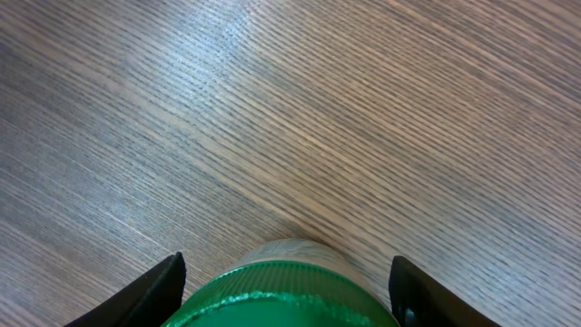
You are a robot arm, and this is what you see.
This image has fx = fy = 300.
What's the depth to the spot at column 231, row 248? 14.7cm.
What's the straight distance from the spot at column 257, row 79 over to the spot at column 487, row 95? 10.5cm.
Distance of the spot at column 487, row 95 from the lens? 13.2cm.
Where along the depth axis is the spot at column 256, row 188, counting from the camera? 14.3cm.
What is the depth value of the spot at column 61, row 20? 14.3cm.
